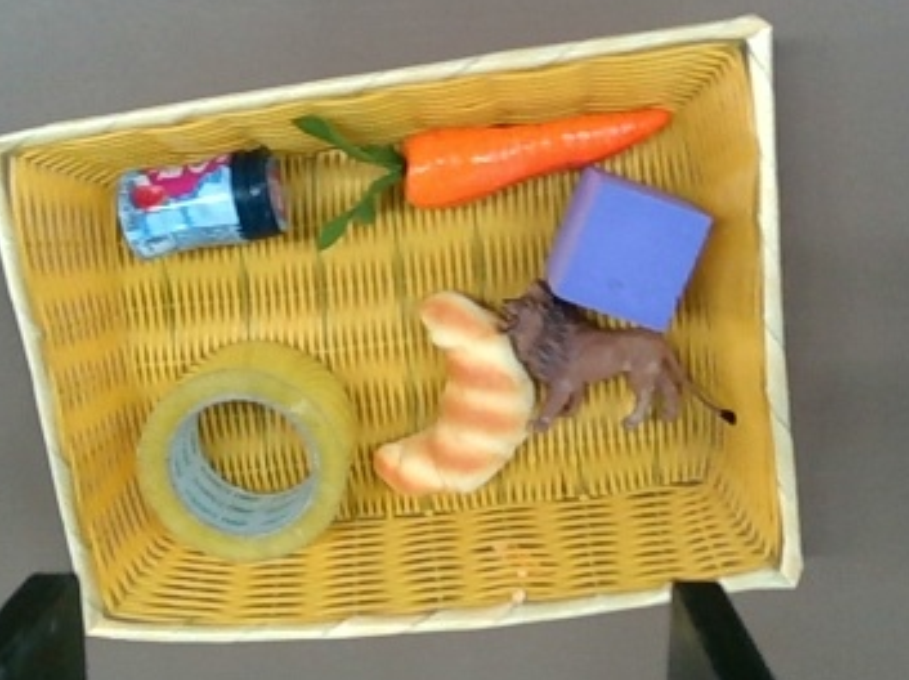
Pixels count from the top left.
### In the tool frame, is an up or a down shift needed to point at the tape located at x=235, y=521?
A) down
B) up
A) down

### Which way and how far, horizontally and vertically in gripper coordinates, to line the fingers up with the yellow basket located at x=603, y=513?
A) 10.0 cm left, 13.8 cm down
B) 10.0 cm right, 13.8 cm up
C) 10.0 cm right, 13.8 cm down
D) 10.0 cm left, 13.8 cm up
C) 10.0 cm right, 13.8 cm down

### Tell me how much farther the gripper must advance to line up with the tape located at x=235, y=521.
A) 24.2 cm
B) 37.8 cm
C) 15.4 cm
B) 37.8 cm

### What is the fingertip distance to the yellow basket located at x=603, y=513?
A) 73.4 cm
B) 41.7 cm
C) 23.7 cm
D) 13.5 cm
B) 41.7 cm

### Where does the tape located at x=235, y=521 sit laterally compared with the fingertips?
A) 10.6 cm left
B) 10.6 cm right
A) 10.6 cm left

